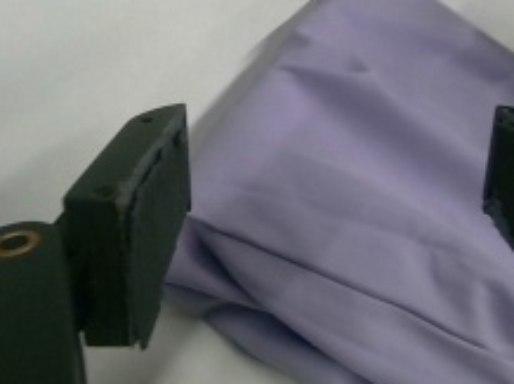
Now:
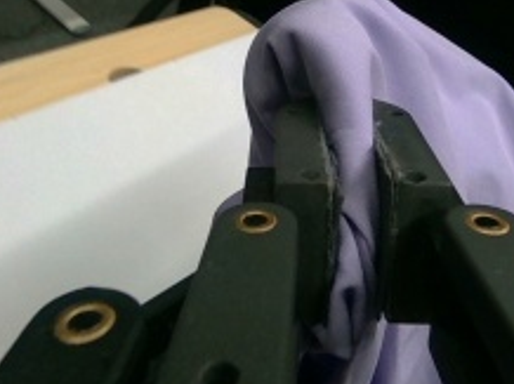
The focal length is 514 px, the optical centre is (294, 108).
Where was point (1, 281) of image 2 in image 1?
out of view
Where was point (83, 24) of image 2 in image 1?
out of view
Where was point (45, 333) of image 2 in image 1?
on the gripper
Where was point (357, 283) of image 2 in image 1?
moved
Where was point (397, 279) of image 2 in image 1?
on the gripper
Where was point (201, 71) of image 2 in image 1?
out of view
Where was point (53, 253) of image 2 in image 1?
out of view
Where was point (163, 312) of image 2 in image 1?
on the gripper
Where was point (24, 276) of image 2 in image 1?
out of view
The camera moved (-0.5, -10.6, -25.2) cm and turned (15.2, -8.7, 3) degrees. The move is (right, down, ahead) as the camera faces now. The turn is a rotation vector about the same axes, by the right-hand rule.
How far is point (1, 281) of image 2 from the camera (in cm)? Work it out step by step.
In image 1: out of view, so can't triangulate
Depth ≈ 35.8 cm
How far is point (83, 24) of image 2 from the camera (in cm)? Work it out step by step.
In image 1: out of view, so can't triangulate
Depth ≈ 171.0 cm
